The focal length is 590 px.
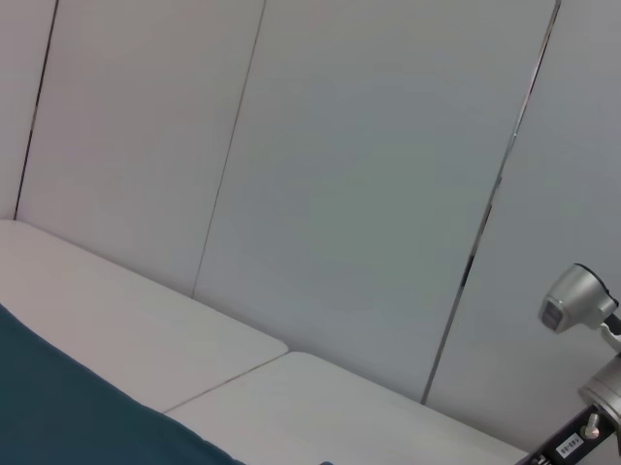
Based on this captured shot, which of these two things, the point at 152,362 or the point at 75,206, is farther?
the point at 75,206

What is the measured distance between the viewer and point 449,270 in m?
0.771

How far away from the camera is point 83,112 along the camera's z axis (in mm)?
1005

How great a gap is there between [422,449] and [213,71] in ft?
1.985

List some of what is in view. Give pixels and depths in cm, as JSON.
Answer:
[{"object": "shirt", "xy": [58, 408], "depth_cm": 53.3}]

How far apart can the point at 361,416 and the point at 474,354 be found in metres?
0.179

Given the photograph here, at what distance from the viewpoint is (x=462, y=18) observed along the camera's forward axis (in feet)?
2.448

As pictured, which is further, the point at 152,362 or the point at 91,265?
the point at 91,265

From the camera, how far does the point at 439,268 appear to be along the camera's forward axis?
776 millimetres

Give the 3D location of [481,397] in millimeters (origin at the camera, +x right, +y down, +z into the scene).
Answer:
(228, 208, 765)

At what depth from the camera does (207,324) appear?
84.4cm

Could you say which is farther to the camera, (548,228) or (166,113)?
(166,113)

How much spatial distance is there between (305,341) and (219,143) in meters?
0.326

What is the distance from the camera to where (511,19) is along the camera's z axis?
2.370ft

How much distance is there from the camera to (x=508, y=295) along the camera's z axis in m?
0.743

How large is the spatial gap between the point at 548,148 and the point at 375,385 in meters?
0.374

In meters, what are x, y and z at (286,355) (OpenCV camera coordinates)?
(-0.024, 0.164, 0.814)

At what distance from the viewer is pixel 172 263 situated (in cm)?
95.3
